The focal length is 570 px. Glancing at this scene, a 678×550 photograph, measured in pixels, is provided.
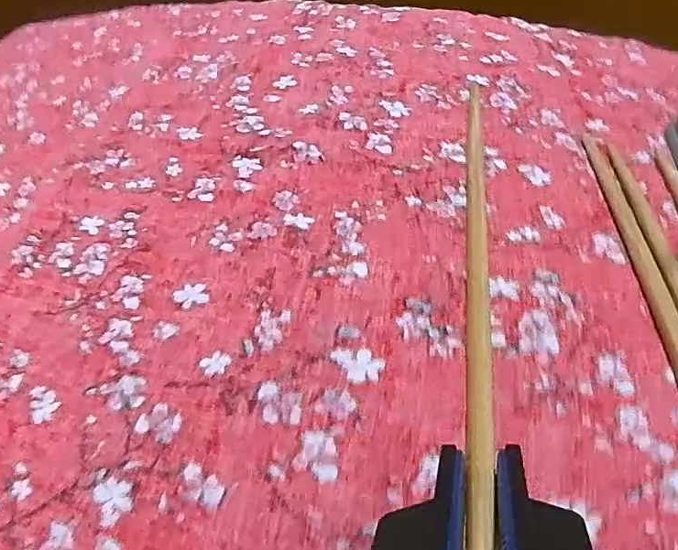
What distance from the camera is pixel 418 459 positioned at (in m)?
0.127

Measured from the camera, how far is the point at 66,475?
12.9 cm

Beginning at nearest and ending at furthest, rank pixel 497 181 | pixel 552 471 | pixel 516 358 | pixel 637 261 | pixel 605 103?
pixel 552 471
pixel 516 358
pixel 637 261
pixel 497 181
pixel 605 103

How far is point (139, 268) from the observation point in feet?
0.583

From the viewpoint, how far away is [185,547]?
0.380ft

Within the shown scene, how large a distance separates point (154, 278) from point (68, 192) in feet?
0.239

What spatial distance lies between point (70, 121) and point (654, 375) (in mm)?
272

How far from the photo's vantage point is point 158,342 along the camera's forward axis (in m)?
0.157

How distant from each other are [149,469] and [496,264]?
117mm

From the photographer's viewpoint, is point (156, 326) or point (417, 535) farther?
point (156, 326)

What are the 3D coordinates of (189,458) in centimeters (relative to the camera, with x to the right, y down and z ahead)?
(-3.9, 4.3, 13.2)

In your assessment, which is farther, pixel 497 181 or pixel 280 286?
pixel 497 181

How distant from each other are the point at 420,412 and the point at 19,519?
0.111 metres

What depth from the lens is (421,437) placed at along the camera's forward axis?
13.2 centimetres

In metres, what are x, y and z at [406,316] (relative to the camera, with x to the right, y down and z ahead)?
(0.019, 0.012, 0.158)

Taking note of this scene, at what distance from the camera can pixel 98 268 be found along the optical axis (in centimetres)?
17.9

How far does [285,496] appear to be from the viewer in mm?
124

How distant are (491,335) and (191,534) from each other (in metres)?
0.092

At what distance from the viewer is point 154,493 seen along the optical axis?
0.125 metres

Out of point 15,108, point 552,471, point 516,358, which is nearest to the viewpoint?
point 552,471

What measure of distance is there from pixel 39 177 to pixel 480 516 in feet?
0.717

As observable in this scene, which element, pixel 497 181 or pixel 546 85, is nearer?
pixel 497 181

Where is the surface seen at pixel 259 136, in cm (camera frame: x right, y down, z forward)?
(-3.4, -5.6, 22.6)
